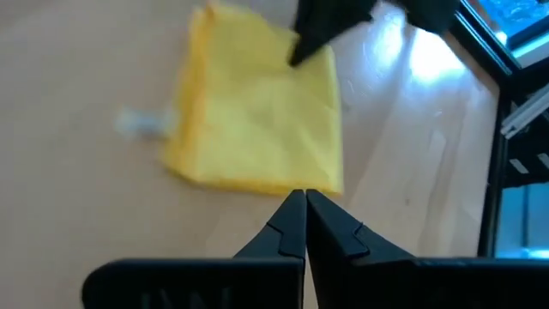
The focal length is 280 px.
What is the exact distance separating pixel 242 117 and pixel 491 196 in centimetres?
36.5

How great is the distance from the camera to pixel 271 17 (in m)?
0.29

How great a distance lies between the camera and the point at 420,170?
0.33 meters

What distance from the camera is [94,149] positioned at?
0.601 ft

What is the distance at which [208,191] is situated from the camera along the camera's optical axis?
209 millimetres

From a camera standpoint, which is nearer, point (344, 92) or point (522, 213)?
point (344, 92)

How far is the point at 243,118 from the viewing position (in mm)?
237

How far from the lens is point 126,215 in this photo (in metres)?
0.18

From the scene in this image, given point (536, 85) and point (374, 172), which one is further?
point (536, 85)

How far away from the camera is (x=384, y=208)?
28.4cm

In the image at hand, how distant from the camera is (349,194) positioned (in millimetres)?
269

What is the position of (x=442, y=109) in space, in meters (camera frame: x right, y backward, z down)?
(0.234, -0.391, -0.068)

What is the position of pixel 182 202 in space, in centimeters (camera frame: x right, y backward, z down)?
(-6.8, -19.8, 3.2)

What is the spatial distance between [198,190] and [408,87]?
1.014ft

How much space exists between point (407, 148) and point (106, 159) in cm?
30.7

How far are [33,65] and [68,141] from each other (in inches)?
2.23

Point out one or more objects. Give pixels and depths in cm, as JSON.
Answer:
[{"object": "towel", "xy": [256, 112], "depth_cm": 24.3}]

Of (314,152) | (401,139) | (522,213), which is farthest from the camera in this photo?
(522,213)
